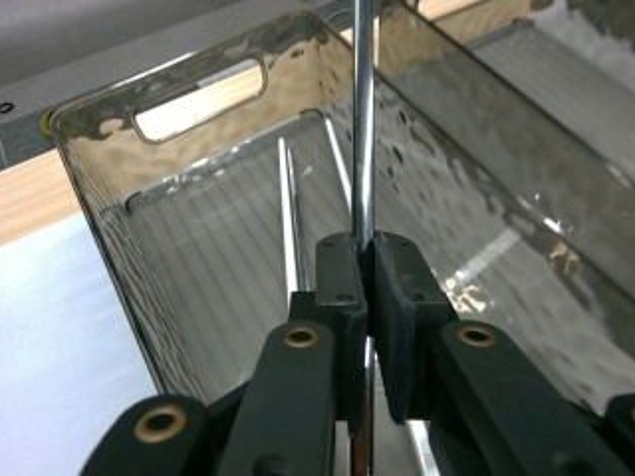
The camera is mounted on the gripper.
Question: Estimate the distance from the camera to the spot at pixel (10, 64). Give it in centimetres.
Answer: The spot at pixel (10, 64) sits about 158 cm away.

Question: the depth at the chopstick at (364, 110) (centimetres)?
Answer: 9 cm.

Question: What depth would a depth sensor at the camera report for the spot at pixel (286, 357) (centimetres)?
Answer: That's 7 cm.

